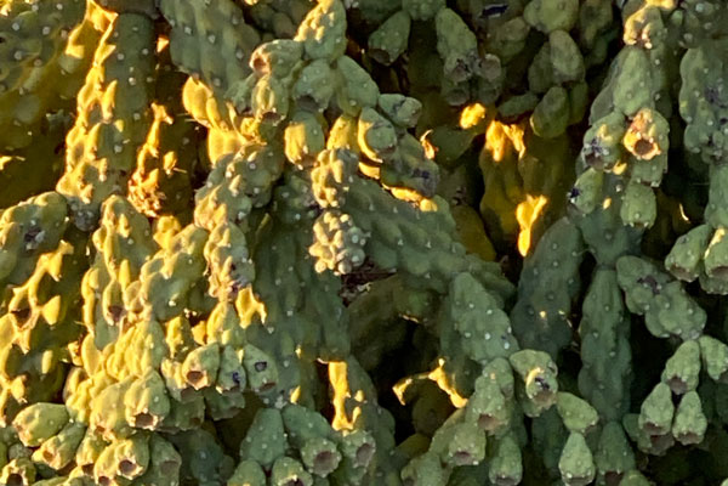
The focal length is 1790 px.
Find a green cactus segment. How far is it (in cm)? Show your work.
Position in the image: (111, 118)
Opposite edges: (81, 230), (137, 16)
Apparent size = sqrt((137 - 81)^2 + (230 - 16)^2) = 221 px
Actual size ≈ 15.0 cm
Distance from the camera = focal length * actual size / apparent size = 1790 * 15.0 / 221 = 121.5 cm
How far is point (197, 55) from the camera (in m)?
1.195
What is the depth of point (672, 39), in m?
1.189
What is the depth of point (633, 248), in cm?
122.6
